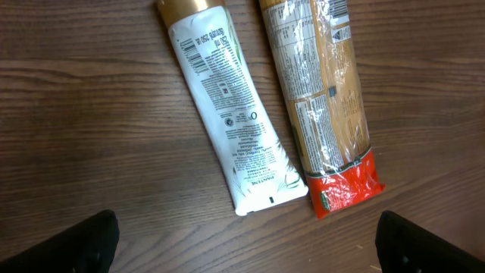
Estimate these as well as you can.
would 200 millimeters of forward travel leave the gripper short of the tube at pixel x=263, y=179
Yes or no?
no
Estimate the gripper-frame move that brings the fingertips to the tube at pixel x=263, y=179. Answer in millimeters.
right by 18 millimeters, down by 60 millimeters, forward by 114 millimeters
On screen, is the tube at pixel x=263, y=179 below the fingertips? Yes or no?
no
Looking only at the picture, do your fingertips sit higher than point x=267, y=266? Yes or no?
yes
